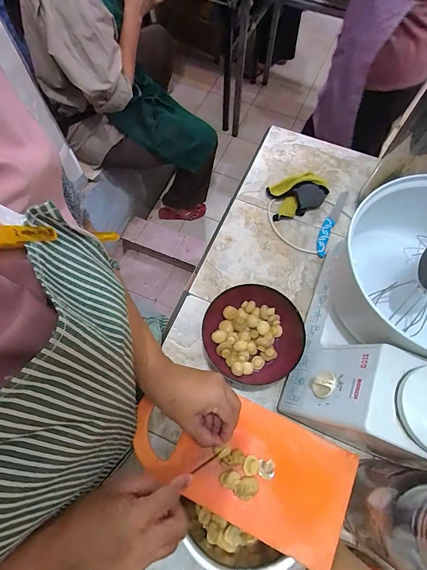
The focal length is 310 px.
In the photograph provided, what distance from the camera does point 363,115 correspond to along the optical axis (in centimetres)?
110.6

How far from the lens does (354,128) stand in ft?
3.929

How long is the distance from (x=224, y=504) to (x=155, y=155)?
1.092 metres

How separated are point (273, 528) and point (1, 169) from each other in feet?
1.538

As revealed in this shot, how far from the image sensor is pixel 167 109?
1.191m

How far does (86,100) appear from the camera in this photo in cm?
90.3

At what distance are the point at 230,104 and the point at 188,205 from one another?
32.05 inches

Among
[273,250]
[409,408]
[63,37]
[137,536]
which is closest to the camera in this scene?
[137,536]

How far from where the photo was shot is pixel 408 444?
353mm

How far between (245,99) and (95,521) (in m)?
2.180

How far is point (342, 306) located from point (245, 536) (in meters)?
0.367

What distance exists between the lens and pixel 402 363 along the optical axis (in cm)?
38.3

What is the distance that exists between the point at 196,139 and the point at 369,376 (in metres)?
1.130

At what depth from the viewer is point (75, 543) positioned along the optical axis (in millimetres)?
296

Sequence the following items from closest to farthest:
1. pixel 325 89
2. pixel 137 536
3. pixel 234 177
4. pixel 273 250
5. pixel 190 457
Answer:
pixel 137 536, pixel 190 457, pixel 273 250, pixel 325 89, pixel 234 177

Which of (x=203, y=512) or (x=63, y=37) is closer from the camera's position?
(x=203, y=512)

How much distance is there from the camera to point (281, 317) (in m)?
0.555

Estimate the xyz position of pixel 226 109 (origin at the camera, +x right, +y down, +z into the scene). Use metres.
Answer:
(0.084, -1.079, 1.932)

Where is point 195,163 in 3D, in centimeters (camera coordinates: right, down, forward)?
(-7.3, -48.9, 126.3)

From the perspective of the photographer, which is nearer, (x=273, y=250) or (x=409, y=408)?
(x=409, y=408)

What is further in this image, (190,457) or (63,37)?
(63,37)

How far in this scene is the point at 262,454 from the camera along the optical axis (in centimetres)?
43.0

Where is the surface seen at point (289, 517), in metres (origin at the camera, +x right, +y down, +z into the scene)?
(0.096, 0.293, 0.396)
